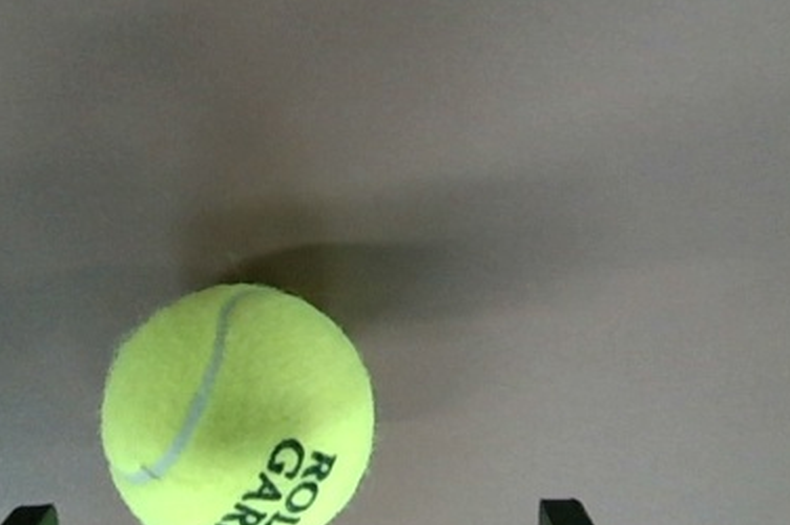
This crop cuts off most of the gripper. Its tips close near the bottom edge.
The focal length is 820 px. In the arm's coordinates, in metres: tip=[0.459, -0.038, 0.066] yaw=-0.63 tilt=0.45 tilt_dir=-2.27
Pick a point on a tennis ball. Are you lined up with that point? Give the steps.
Tennis ball: pixel (238, 393)
Spot straight below the gripper: (304, 461)
Offset right in the image: about -0.014 m
Offset up in the image: about 0.014 m
Image right, in the arm's axes = (cos(yaw), sin(yaw)) = (cos(-0.63), sin(-0.63)) = (0.808, -0.589)
Image up, in the arm's axes = (-sin(yaw), cos(yaw)) = (0.589, 0.808)
Move = offset right * image right + offset up * image up = -0.014 * (0.808, -0.589) + 0.014 * (0.589, 0.808) = (-0.003, 0.020) m
Goal = tip + move = (0.459, -0.038) + (-0.003, 0.020) = (0.456, -0.018) m
Distance to move = sqrt((-0.003)^2 + 0.020^2) = 0.02022 m
Lined up (within 0.02 m)? 0.02022 >= 0.02, so no
